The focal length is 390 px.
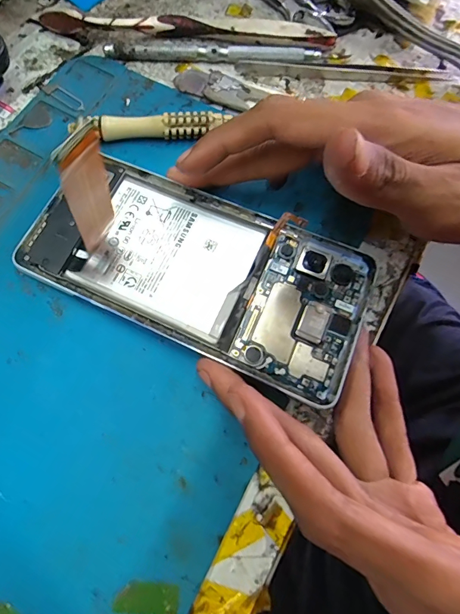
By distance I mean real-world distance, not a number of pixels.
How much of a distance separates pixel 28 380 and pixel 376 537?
0.468ft

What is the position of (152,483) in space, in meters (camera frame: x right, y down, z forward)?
(-0.032, 0.071, 0.163)

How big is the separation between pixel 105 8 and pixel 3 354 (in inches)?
9.05

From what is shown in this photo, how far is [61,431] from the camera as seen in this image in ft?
0.545

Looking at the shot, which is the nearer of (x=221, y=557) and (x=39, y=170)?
(x=221, y=557)

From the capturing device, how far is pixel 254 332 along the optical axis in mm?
170

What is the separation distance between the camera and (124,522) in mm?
159

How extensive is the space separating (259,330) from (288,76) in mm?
164

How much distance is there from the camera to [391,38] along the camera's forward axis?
9.66 inches

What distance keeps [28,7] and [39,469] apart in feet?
0.880

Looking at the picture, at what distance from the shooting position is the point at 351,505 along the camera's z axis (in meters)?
0.121

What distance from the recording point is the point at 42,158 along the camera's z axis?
0.194m

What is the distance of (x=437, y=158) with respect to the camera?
0.458 ft

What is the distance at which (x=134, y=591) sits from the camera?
0.500 feet

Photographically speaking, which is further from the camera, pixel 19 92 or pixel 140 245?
pixel 19 92

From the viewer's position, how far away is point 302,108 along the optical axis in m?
0.142

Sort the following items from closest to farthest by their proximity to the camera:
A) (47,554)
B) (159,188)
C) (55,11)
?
(47,554)
(159,188)
(55,11)

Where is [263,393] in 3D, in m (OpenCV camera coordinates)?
(0.013, 0.034, 0.163)

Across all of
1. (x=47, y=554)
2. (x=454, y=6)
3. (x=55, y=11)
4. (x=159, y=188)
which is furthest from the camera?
(x=454, y=6)

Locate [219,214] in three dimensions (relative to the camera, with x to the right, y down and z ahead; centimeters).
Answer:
(-0.5, -4.5, 18.5)

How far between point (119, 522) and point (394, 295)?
6.23 inches

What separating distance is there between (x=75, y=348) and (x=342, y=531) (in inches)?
4.88
